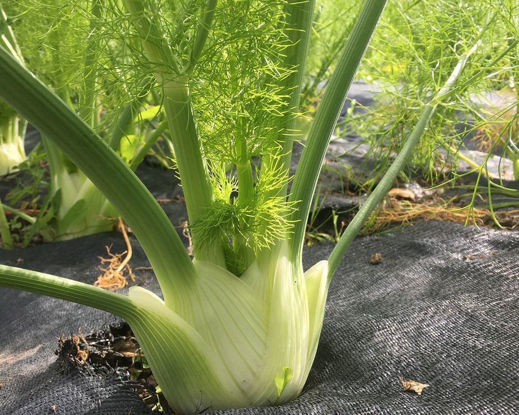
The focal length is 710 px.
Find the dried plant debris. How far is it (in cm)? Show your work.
Position in the image: (116, 265)
Endpoints: (109, 290), (122, 219)
Apparent span = √((122 - 109)² + (290 - 219)²) = 72 px
Physical span ≈ 5.5 cm
Depth = focal length × physical span / apparent span = 710 × 5.5 / 72 = 54.2 cm
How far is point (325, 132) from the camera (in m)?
0.41
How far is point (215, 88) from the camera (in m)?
0.39
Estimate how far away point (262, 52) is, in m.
0.39
